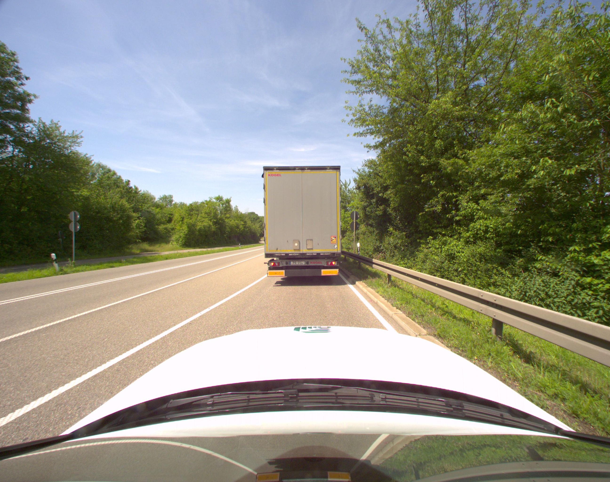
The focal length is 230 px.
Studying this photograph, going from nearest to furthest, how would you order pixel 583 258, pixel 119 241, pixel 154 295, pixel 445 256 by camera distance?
pixel 583 258 → pixel 154 295 → pixel 445 256 → pixel 119 241

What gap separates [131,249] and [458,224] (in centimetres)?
3625

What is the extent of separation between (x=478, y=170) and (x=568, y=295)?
111 inches

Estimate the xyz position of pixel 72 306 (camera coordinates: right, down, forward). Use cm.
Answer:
(-562, 157, 541)

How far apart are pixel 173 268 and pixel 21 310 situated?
800 cm

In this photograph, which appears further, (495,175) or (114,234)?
(114,234)

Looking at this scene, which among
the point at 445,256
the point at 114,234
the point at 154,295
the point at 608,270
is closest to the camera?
the point at 608,270

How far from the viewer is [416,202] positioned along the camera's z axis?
11.7 metres

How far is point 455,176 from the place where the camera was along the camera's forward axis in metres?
5.32

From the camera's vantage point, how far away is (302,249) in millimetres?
7562

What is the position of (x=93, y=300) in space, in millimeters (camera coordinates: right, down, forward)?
(-5685, 1575, 6002)

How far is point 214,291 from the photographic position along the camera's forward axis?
22.6ft

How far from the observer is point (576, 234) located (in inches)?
167

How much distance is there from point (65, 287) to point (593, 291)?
13.7 m

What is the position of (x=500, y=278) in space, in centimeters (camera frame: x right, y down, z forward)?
(458, 92, 547)

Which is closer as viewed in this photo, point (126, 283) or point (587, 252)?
point (587, 252)

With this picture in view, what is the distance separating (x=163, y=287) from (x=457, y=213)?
995 cm

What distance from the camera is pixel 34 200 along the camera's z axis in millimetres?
19461

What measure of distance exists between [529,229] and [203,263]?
1640cm

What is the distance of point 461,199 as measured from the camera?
24.6 feet

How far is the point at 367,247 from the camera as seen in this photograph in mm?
16982

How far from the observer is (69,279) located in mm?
9450

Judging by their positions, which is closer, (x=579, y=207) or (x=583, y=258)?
(x=583, y=258)
